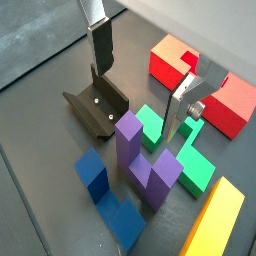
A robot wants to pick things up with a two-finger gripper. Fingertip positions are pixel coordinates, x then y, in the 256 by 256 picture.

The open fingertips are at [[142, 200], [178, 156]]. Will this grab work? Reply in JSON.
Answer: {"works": true}

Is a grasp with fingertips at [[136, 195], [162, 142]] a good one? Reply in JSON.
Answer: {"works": true}

